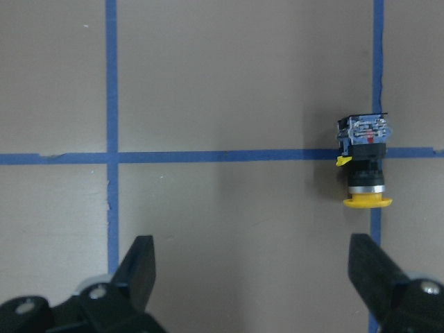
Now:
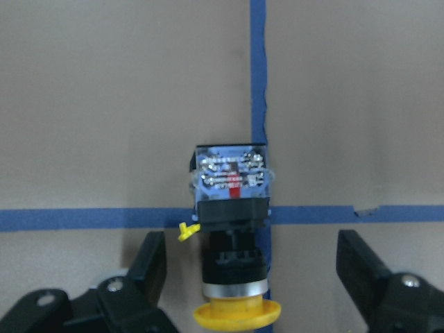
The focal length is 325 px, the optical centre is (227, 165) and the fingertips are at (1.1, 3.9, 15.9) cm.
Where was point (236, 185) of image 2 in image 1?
[371, 136]
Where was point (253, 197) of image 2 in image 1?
[380, 142]
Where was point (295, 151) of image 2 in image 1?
[399, 114]
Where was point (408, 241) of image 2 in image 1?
out of view
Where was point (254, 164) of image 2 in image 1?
[381, 124]
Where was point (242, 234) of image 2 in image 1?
[372, 162]
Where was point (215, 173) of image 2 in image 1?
[360, 130]
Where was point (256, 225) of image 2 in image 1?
[380, 157]
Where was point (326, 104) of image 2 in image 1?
[421, 83]
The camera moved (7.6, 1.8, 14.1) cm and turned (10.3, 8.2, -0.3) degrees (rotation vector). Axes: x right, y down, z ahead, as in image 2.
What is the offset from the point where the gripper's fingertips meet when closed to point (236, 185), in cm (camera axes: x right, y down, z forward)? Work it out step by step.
Same point in image 1: (371, 136)
Lens distortion: small
Without the rotation = (371, 136) rotated by (-10.3, -8.2, 0.3) degrees = (318, 195)
Shift in x = 318 - 236 = 82 px
Pixels from centre = 318 - 227 = 91 px
Depth = (focal length * move right - pixels from centre * move ahead) / shift = (325 * 7.6 - 91 * 14.1) / 82 = (2470 - 1283.1) / 82 = 1186.9 / 82 = 14.5 cm
Right of the camera = (x - centre x) * depth / focal length = (236 - 227) * 14.5 / 325 = 0.4 cm
Down from the camera = (y - centre y) * depth / focal length = (185 - 165) * 14.5 / 325 = 0.9 cm
Offset = (right, down, depth) - fingertips = (0.4, 0.9, 14.5) - (1.1, 3.9, 15.9) = (-0.7, -3.0, -1.4) cm
Would the fingertips close on that exact spot? no
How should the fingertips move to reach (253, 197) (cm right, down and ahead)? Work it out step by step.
Same point in image 1: (380, 142)
Lens distortion: small
Without the rotation = (380, 142) rotated by (-10.3, -8.2, 0.3) degrees = (327, 201)
Shift in x = 327 - 253 = 74 px
Pixels from centre = 327 - 227 = 100 px
Depth = (focal length * move right - pixels from centre * move ahead) / shift = (325 * 7.6 - 100 * 14.1) / 74 = (2470 - 1410) / 74 = 1060 / 74 = 14.3 cm
Right of the camera = (x - centre x) * depth / focal length = (253 - 227) * 14.3 / 325 = 1.1 cm
Down from the camera = (y - centre y) * depth / focal length = (197 - 165) * 14.3 / 325 = 1.4 cm
Offset = (right, down, depth) - fingertips = (1.1, 1.4, 14.3) - (1.1, 3.9, 15.9) = (0.0, -2.5, -1.6) cm
Would the fingertips close on that exact spot? no
